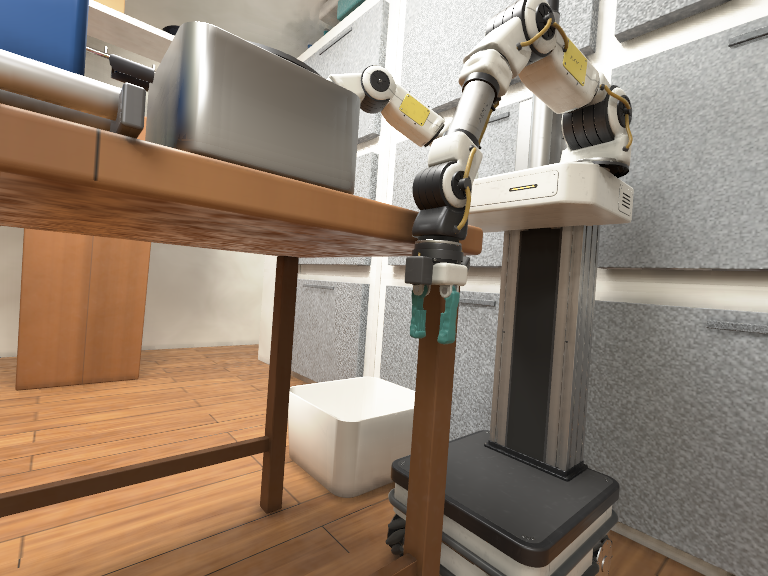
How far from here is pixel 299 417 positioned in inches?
54.33

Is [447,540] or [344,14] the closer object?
[447,540]

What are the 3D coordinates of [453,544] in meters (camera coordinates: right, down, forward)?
(0.144, 0.531, 0.785)

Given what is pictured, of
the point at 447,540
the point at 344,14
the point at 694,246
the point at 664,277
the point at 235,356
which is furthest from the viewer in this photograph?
the point at 235,356

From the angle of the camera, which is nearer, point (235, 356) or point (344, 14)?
point (344, 14)

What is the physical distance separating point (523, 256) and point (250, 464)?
3.906 feet

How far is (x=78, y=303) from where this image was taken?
2079 mm

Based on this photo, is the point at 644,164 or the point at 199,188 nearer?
the point at 199,188

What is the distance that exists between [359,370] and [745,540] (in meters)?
1.532

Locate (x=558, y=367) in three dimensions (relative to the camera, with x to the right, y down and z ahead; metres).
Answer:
(0.440, 0.200, 0.956)

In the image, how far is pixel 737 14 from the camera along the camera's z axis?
3.227 feet

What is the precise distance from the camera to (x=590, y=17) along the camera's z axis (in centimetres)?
121.3

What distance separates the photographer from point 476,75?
53.4 centimetres

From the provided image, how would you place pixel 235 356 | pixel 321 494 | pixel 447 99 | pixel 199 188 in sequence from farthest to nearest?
1. pixel 235 356
2. pixel 447 99
3. pixel 321 494
4. pixel 199 188

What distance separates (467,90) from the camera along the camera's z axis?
0.537m

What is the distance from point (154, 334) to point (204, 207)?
3396 mm

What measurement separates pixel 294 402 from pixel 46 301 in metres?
1.596

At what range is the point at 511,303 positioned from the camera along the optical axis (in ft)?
3.481

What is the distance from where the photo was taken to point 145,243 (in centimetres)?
222.6

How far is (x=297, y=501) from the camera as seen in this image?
1.178 m

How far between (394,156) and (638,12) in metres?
1.109

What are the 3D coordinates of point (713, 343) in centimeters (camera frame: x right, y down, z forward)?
(82.6, 13.9, 95.0)

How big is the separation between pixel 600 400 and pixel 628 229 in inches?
20.20
